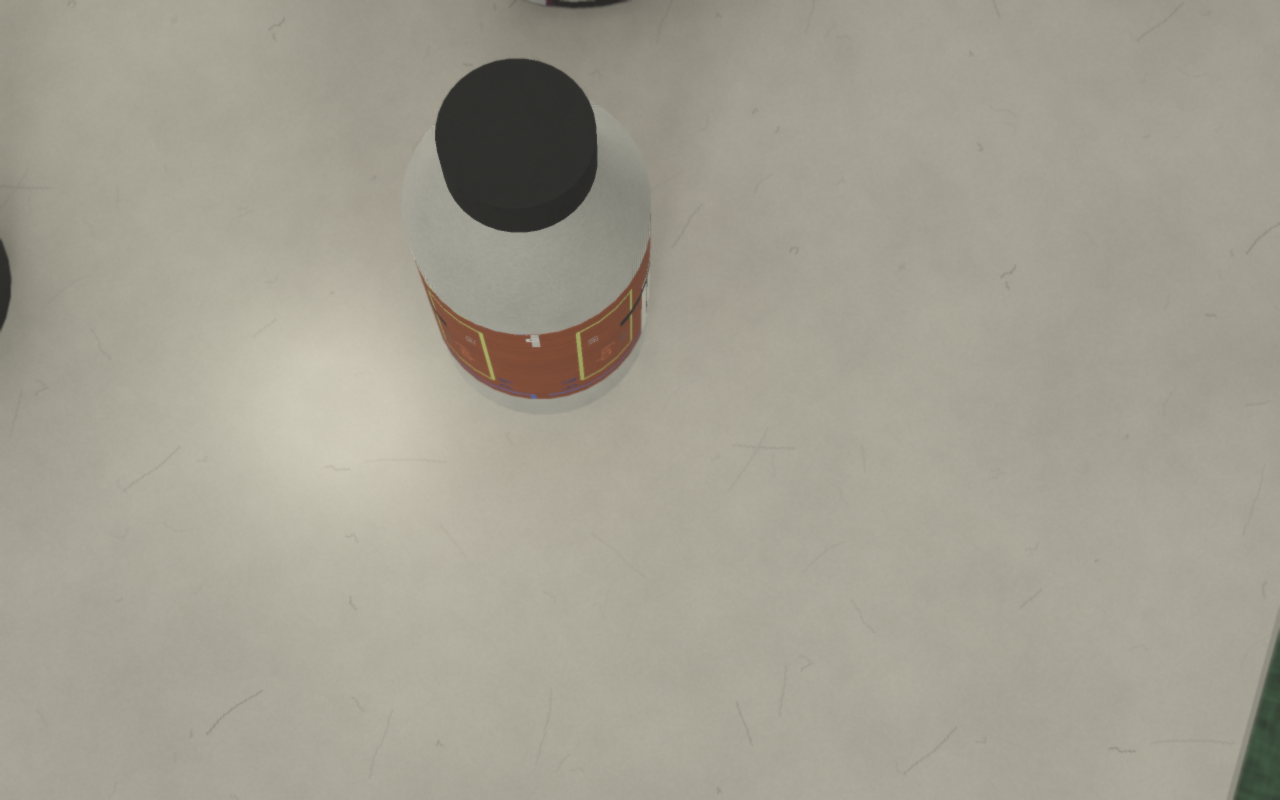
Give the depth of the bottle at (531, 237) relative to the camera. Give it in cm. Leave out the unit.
34.8

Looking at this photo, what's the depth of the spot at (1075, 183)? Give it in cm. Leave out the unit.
45.5

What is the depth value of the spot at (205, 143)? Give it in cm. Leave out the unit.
45.7

